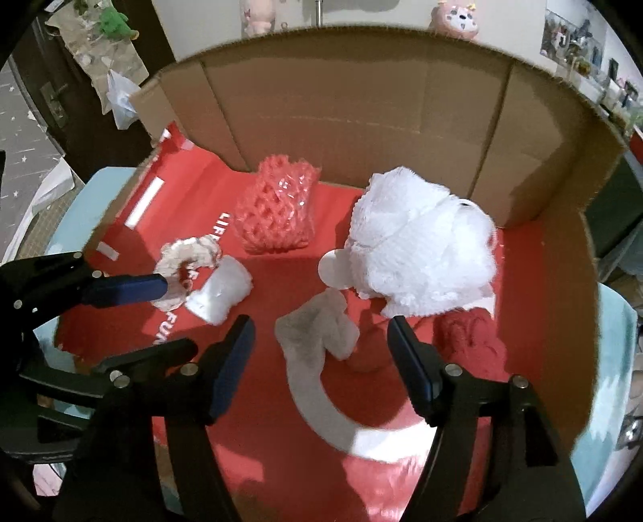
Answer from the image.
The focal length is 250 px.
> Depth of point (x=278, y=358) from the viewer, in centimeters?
14.9 centimetres
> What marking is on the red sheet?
White lettering and curved shapes
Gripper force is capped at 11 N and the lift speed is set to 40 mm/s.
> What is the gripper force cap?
11 N
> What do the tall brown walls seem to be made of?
Corrugated cardboard
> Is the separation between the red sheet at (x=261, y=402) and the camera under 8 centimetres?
Nope
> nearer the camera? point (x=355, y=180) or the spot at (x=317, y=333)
The spot at (x=317, y=333)
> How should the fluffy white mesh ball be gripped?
Gently, by gathering its soft folds
